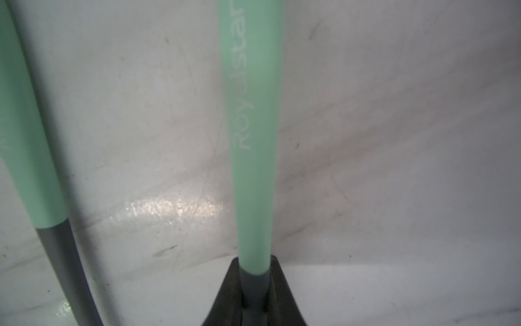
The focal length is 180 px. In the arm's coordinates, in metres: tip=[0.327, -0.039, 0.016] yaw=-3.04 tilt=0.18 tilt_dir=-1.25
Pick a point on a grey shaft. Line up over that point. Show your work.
Grey shaft: pixel (57, 237)
Going straight down, the gripper lands at: (254, 267)
Error right in the image ~ -0.098 m
Error up in the image ~ 0.018 m
Image right, in the arm's axes = (cos(yaw), sin(yaw)) = (cos(-3.04), sin(-3.04)) = (-0.995, -0.101)
Image up, in the arm's axes = (-sin(yaw), cos(yaw)) = (0.101, -0.995)
Move = error right * image right + error up * image up = -0.098 * (-0.995, -0.101) + 0.018 * (0.101, -0.995) = (0.099, -0.008) m
Goal = tip + move = (0.327, -0.039) + (0.099, -0.008) = (0.426, -0.047) m
Distance to move = sqrt(0.099**2 + (-0.008)**2) = 0.099 m
Lined up before the move (within 0.02 m)? 0.099 >= 0.02, so no
